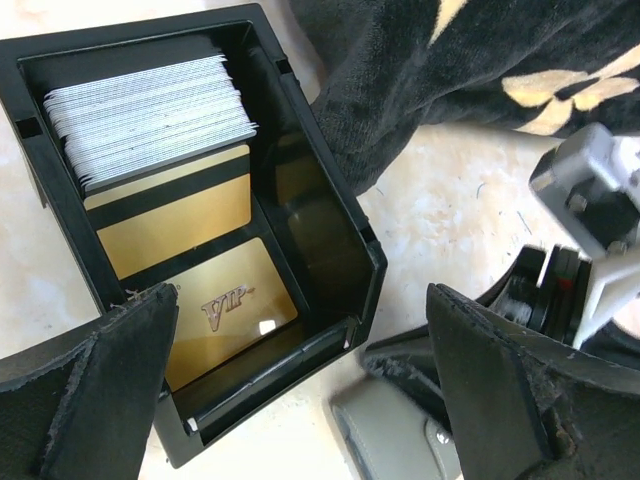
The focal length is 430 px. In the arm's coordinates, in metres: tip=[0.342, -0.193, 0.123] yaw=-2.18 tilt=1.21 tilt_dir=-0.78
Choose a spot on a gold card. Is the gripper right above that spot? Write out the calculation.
Gold card: at (235, 302)
Spot straight below the gripper: (224, 326)
Offset right in the image ≈ 0.006 m
Offset up in the image ≈ 0.014 m
Image right, in the arm's axes = (cos(yaw), sin(yaw)) = (cos(-2.18), sin(-2.18)) = (-0.572, -0.820)
Image up, in the arm's axes = (-sin(yaw), cos(yaw)) = (0.820, -0.572)
Move = offset right × image right + offset up × image up = 0.006 × (-0.572, -0.820) + 0.014 × (0.820, -0.572) = (0.008, -0.013) m
Target = tip + move = (0.342, -0.193) + (0.008, -0.013) = (0.350, -0.206) m
Length of the move = √(0.008² + (-0.013)²) = 0.015 m
Lined up (within 0.02 m)? 0.015 < 0.02, so yes
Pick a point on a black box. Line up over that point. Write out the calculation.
Black box: at (309, 224)
Spot straight below the gripper: (224, 326)
Offset right in the image ≈ 0.033 m
Offset up in the image ≈ 0.051 m
Image right, in the arm's axes = (cos(yaw), sin(yaw)) = (cos(-2.18), sin(-2.18)) = (-0.572, -0.820)
Image up, in the arm's axes = (-sin(yaw), cos(yaw)) = (0.820, -0.572)
Move = offset right × image right + offset up × image up = 0.033 × (-0.572, -0.820) + 0.051 × (0.820, -0.572) = (0.023, -0.056) m
Target = tip + move = (0.342, -0.193) + (0.023, -0.056) = (0.365, -0.249) m
Length of the move = √(0.023² + (-0.056)²) = 0.061 m
Lined up before moving (within 0.02 m)? 0.061 ≥ 0.02, so no
